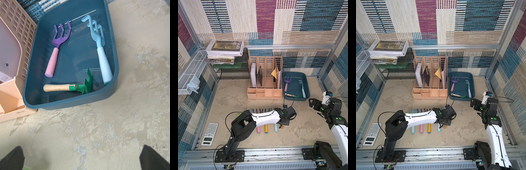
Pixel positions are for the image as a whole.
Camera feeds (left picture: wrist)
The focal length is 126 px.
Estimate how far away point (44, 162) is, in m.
0.306
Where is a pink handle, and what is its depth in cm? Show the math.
Location: (56, 51)
Endpoints: (48, 77), (57, 48)
Size in pixels = √((57 - 48)² + (77 - 48)²) = 30 px
Real size ≈ 10.4 cm
Depth = focal length · real size / size in pixels = 126 · 10.4 / 30 = 43.7 cm
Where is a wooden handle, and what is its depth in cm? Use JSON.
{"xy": [66, 87], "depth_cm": 34.5}
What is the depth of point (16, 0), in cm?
41.9
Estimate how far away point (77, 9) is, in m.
0.452
